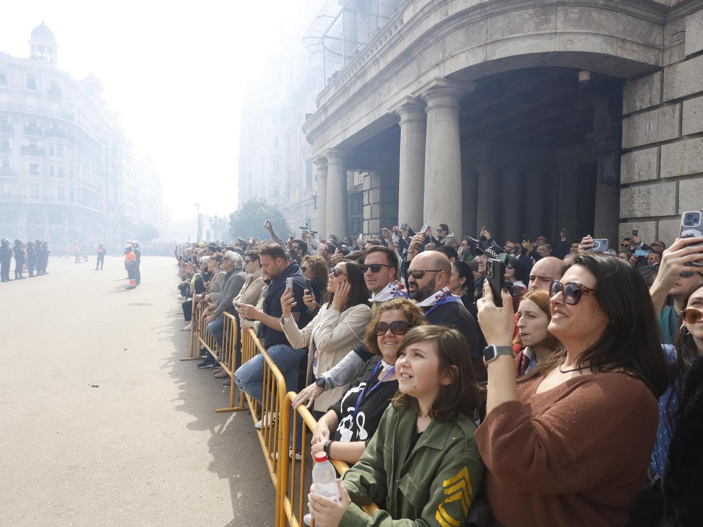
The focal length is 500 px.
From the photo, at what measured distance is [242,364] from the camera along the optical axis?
21.2 feet

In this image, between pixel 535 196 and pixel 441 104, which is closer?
pixel 441 104

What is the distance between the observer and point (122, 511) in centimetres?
394

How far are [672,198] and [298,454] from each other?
783 cm

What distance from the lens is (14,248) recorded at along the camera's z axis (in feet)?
94.2

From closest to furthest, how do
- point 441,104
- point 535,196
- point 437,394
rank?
point 437,394, point 441,104, point 535,196

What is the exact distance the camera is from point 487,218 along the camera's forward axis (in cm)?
1915

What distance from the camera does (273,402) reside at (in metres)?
4.44

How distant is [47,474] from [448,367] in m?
4.16

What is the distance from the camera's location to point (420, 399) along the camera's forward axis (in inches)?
91.8

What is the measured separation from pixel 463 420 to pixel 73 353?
9.31 m

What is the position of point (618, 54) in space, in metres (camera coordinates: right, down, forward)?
(4.68, -3.66, 8.64)

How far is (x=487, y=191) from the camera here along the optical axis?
61.8ft

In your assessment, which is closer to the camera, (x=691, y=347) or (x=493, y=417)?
(x=493, y=417)

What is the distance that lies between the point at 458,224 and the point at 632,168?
3483 millimetres

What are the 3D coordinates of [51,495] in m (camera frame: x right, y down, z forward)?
(-2.48, 1.93, 4.20)

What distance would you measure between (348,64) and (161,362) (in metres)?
11.8

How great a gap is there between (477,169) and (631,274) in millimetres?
17637

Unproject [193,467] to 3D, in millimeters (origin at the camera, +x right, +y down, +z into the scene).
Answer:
(-1479, 1920, 4720)

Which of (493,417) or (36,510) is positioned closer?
(493,417)

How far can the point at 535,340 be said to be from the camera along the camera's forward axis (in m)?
2.90

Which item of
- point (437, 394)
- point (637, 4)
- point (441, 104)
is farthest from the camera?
point (441, 104)

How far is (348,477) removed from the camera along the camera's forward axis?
2.38 meters
